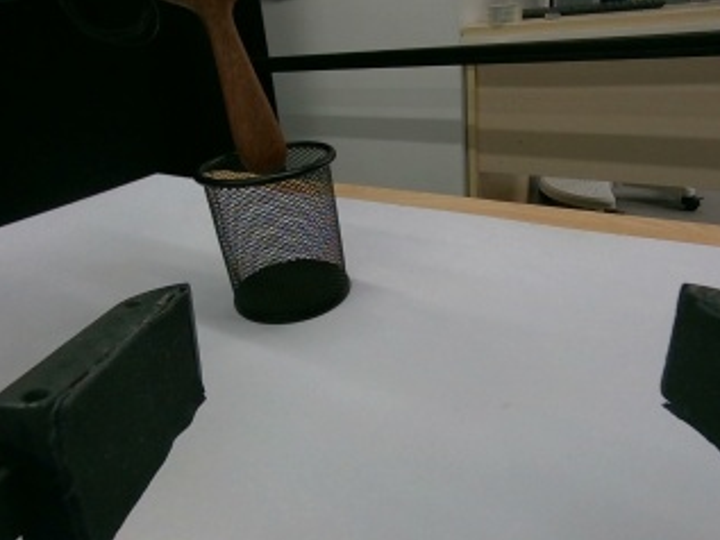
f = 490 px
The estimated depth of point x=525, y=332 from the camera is 29.0 centimetres.
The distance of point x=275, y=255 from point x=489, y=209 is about 28.6 centimetres.
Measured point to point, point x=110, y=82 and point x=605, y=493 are 123.8 centimetres apart.
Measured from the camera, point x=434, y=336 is 29.7 centimetres away.
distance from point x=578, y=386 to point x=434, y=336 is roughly 8.6 centimetres
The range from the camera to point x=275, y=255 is 31.1 centimetres.
